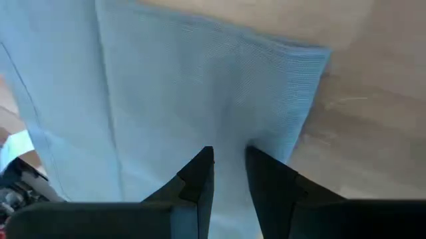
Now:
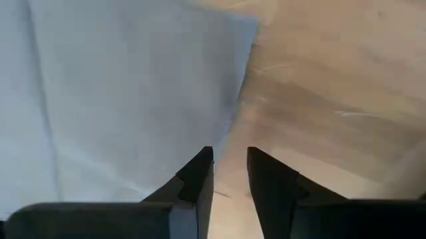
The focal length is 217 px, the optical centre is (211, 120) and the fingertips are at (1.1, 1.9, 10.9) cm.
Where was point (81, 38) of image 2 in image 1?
[142, 69]
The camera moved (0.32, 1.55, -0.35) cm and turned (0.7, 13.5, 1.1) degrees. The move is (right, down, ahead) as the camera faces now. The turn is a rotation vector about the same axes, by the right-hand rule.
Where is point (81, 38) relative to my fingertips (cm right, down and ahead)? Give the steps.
In image 1: (142, 69)
Lens distortion: small
Without the rotation = (142, 69) rotated by (-0.7, -13.5, -1.1) degrees = (79, 68)
Disparity in y = 68 - 38 = 30 px
Pixels from centre = 68 - 120 = -52 px
Depth = (focal length * move down - pixels from centre * move ahead) / disparity = (217 * 1.55 - (-52) * (-0.35)) / 30 = (336.35 - 18.2) / 30 = 318.15 / 30 = 10.6 cm
Right of the camera ~ -6.5 cm
Down from the camera ~ -4.1 cm
From the fingertips = (right, down, depth) - fingertips = (-6.5, -4.1, 10.6) - (1.1, 1.9, 10.9) = (-7.6, -6.0, -0.3) cm
If I closed now, would that point be between the fingertips? no
